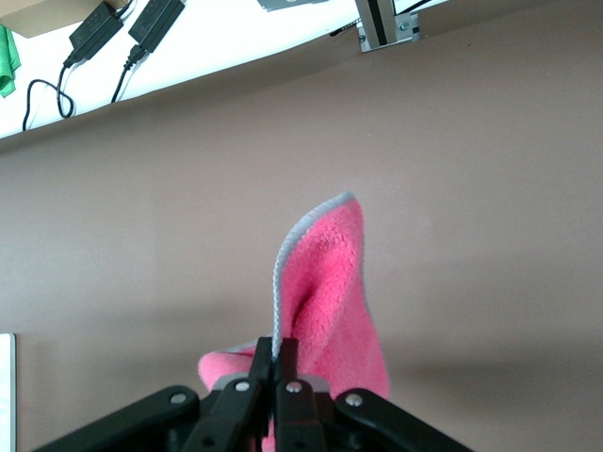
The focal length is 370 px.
Checking: how far is the spot at (328,399) from my camera right now? Reply in plain English. Answer: The picture puts the spot at (328,399) at a depth of 4.6 inches.
How far off is the spot at (543,41) from whoever took this picture? Reply in plain English. Answer: The spot at (543,41) appears at a camera distance of 17.6 inches.
How far is the spot at (209,430) away from the spot at (543,41)? Reply in plain English. Answer: The spot at (543,41) lies at a distance from the spot at (209,430) of about 21.9 inches.
nearer the camera? the spot at (268,333) or the spot at (209,430)
Reply in plain English. Answer: Of the two, the spot at (268,333) and the spot at (209,430), the one nearest the camera is the spot at (209,430).
Depth reading at the spot at (123,140)? Reply in plain English. Answer: The camera is separated from the spot at (123,140) by 26.7 inches.
Need depth of the spot at (291,356) from the camera. Reply in plain English. Answer: The estimated depth of the spot at (291,356) from the camera is 5.6 inches.
how far away is the spot at (169,427) from the camera in this shot
Reply in plain English. Answer: Seen from the camera, the spot at (169,427) lies at a depth of 4.0 inches.
